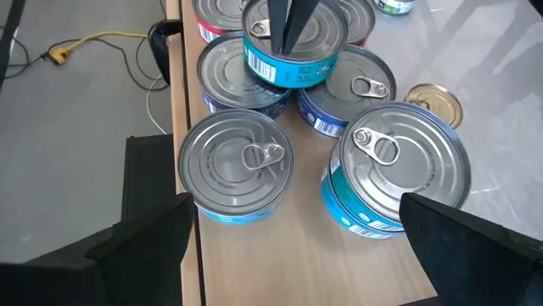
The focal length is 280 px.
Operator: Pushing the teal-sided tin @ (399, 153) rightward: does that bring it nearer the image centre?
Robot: No
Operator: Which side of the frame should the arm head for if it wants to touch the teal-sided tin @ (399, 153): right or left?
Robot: Right
